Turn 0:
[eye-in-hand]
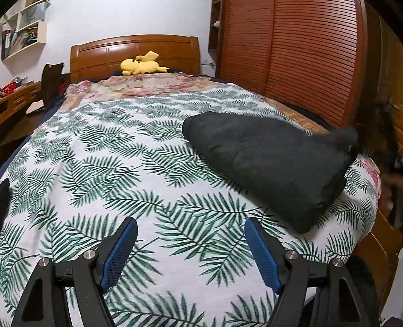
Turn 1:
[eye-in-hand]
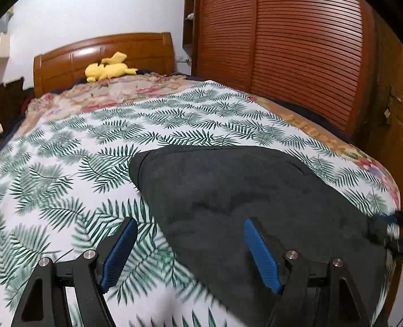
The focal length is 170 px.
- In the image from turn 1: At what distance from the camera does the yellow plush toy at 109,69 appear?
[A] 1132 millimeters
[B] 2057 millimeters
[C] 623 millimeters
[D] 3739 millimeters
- [A]
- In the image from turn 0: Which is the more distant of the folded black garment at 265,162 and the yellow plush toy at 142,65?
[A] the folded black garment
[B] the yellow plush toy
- [B]
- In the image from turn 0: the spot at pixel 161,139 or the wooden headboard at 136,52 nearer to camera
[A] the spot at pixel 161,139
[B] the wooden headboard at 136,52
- [A]
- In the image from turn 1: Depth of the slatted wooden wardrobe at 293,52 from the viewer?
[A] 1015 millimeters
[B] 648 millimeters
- [B]
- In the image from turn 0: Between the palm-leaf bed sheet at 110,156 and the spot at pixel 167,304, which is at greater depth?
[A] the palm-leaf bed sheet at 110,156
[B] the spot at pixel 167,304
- [A]
